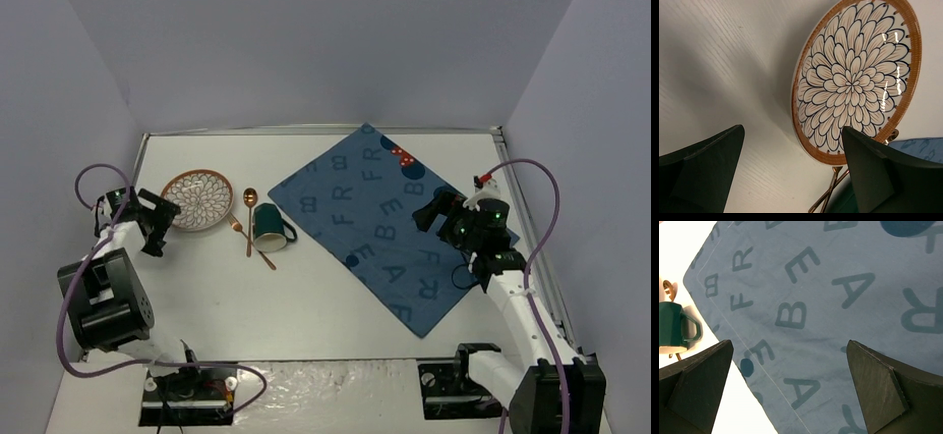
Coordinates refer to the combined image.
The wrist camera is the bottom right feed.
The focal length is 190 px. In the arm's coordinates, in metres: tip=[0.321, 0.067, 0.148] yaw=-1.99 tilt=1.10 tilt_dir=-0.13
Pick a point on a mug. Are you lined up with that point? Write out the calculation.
Mug: at (666, 328)
Going straight down, the gripper lands at: (839, 345)
Offset right in the image: about -0.359 m
Offset up in the image: about 0.041 m
Image right, in the arm's axes = (cos(yaw), sin(yaw)) = (cos(-1.99), sin(-1.99)) = (-0.407, -0.913)
Image up, in the arm's axes = (-sin(yaw), cos(yaw)) = (0.913, -0.407)
Move = offset right * image right + offset up * image up = -0.359 * (-0.407, -0.913) + 0.041 * (0.913, -0.407) = (0.184, 0.311) m
New position = tip + move = (0.321, 0.067) + (0.184, 0.311) = (0.505, 0.378) m
Length of the move = sqrt(0.184^2 + 0.311^2) = 0.361 m
Lined up (within 0.02 m)? 0.361 >= 0.02, so no
